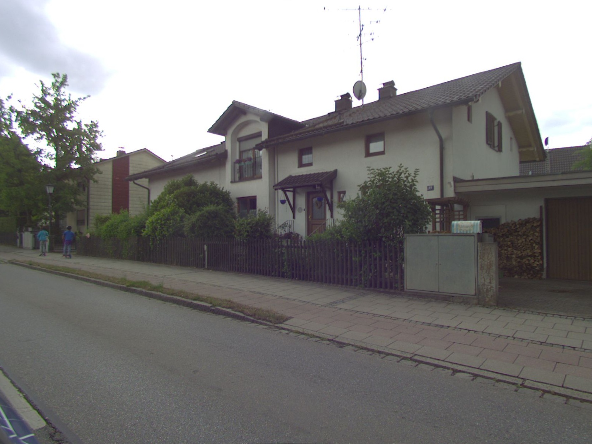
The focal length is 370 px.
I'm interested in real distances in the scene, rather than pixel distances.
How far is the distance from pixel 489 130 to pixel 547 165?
31.5 m

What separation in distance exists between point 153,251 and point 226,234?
347 centimetres

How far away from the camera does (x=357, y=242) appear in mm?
8266

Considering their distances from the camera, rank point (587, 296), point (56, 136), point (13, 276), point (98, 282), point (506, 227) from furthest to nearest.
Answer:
point (56, 136) → point (13, 276) → point (506, 227) → point (98, 282) → point (587, 296)

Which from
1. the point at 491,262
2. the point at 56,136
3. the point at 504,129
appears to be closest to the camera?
the point at 491,262

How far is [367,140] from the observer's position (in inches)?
523

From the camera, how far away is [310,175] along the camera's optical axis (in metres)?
14.6

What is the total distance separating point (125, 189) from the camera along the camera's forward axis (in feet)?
108

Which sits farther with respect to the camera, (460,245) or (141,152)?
(141,152)

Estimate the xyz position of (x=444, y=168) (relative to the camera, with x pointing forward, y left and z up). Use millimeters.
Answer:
(11275, -4502, 1561)

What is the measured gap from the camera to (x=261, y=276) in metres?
10.2

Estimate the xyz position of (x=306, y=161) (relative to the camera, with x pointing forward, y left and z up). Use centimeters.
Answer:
(1530, -42, 245)

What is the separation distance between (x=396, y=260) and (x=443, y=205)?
368 cm

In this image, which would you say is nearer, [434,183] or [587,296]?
[587,296]

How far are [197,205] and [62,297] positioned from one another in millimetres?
7946

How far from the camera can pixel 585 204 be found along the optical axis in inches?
404

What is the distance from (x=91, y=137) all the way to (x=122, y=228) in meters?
18.1

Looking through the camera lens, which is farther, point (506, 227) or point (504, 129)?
point (504, 129)

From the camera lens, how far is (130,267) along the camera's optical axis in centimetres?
1339

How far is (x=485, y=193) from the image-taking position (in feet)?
37.9

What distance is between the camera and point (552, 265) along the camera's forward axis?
10702mm

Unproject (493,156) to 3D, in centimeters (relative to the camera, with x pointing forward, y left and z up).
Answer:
(1452, -770, 248)

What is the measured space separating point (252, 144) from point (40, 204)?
19257 millimetres
